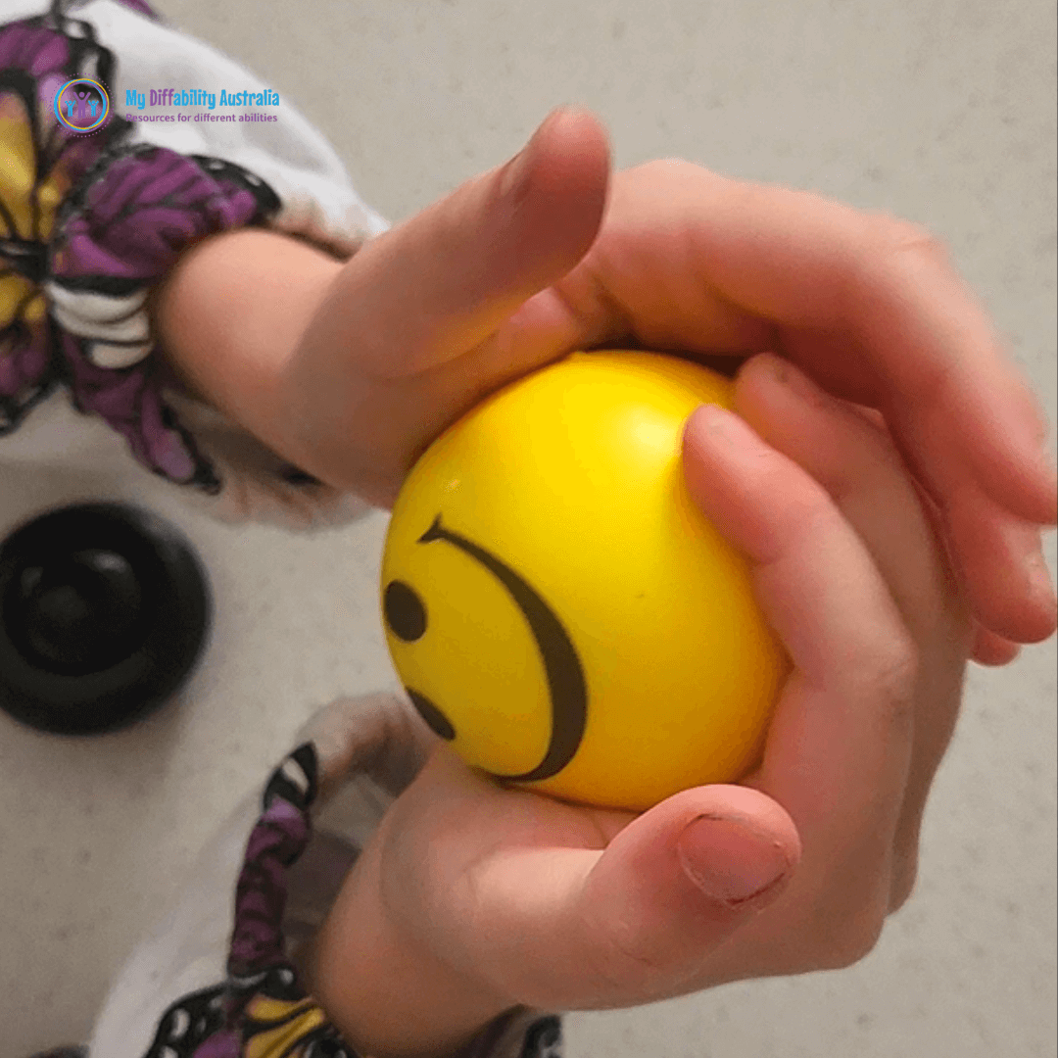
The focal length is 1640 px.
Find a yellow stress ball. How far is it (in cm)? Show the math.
Location: (579, 592)
Opposite edges: (521, 379), (639, 807)
Size in the image = sqrt((639 - 521)**2 + (807 - 379)**2) = 444 px
Actual size ~ 6.1 cm
Distance = focal length * actual size / size in the image = 1640 * 6.1 / 444 = 22.5 cm
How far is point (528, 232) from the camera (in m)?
0.206
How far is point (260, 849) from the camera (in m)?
0.291
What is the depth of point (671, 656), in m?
0.219
